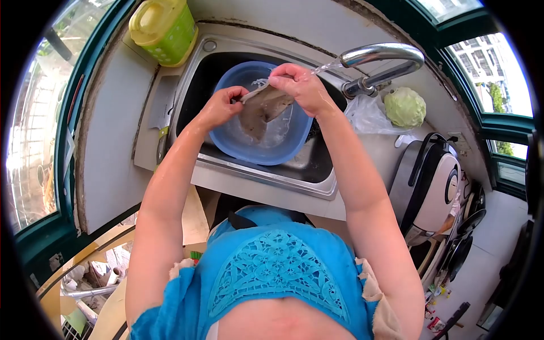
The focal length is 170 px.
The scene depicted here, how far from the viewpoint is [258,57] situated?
1.411ft

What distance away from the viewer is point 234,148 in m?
0.555

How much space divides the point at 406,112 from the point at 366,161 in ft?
1.020

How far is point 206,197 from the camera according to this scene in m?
1.078

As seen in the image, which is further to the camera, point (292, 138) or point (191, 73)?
point (292, 138)

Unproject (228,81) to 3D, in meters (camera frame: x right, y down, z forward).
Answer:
(-0.141, -0.286, 0.473)

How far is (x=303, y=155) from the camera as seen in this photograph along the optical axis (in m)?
0.660

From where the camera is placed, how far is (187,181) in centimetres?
31.5

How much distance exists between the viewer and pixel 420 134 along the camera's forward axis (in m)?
0.513

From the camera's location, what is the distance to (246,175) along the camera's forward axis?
1.475 feet

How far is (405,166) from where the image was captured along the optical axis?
42.4 cm

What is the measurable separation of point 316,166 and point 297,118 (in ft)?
0.590

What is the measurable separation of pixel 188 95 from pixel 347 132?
418 millimetres

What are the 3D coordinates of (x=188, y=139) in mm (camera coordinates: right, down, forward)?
(-158, -64, 292)

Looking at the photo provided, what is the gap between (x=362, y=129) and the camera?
446mm

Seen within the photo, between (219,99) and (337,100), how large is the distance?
1.239 feet

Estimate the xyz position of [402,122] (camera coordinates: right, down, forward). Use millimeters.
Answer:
(398, -161, 416)

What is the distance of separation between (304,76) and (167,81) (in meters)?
0.391

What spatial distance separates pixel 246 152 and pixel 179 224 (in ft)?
1.075
